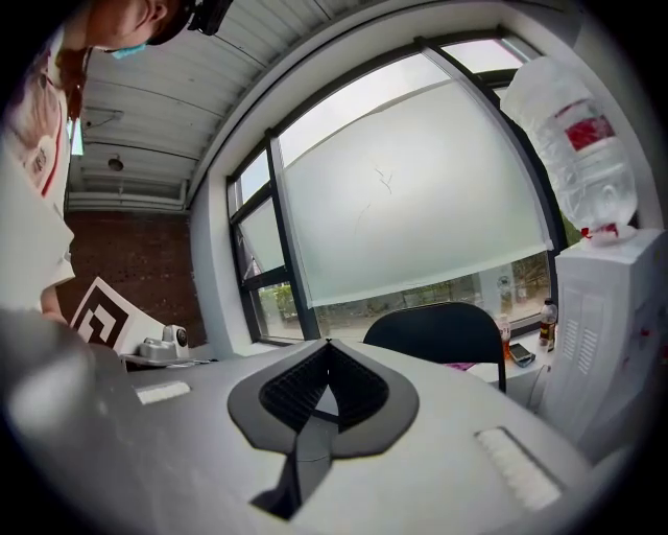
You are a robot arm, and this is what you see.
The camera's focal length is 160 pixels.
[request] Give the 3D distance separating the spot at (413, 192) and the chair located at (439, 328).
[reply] 69.6 centimeters
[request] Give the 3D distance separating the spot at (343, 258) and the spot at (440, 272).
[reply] 57.4 centimeters
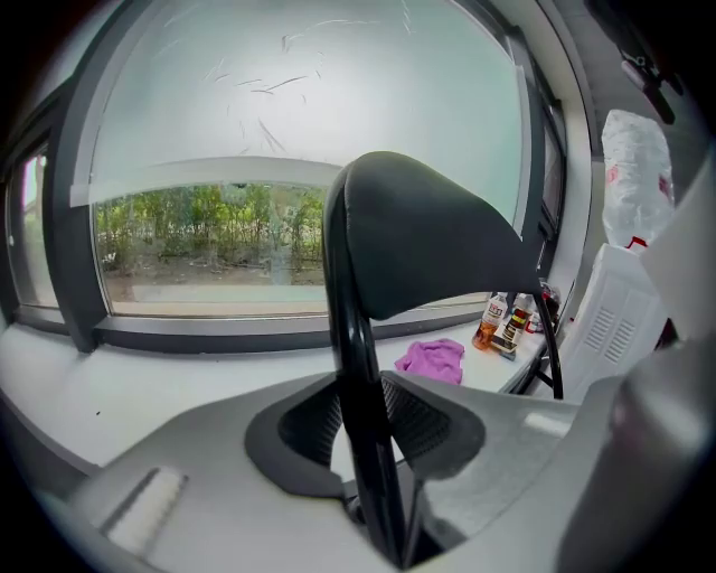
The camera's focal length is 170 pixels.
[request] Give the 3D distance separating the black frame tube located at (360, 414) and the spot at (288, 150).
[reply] 41.1 centimeters
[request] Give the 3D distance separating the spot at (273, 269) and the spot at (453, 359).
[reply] 51.0 centimeters
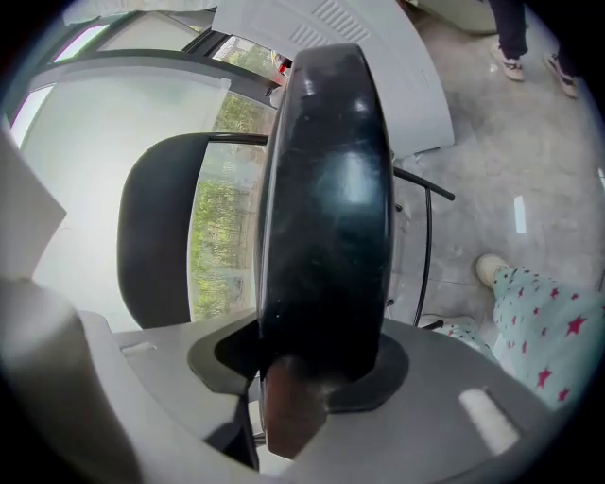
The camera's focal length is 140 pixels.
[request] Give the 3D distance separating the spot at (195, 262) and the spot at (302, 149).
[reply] 60.1 centimeters
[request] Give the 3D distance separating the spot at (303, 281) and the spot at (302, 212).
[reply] 3.0 centimeters
